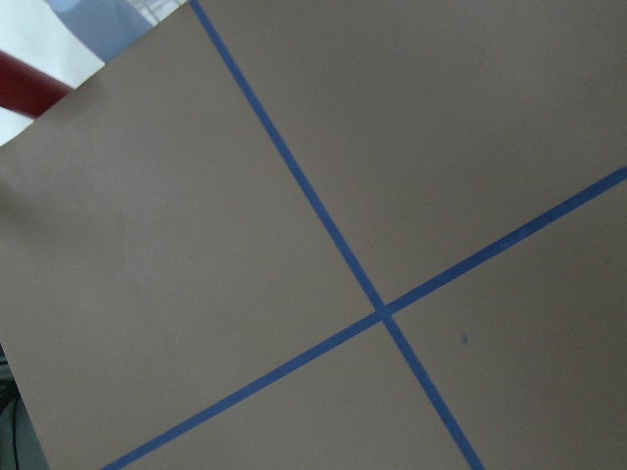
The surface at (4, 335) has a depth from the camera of 0.503 m.
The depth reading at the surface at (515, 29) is 0.396 m.
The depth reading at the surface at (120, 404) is 0.464 m.
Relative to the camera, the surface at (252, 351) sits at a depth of 0.433 m.
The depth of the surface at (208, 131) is 0.470 m.
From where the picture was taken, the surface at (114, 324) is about 0.475 m away.
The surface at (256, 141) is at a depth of 0.454 m.
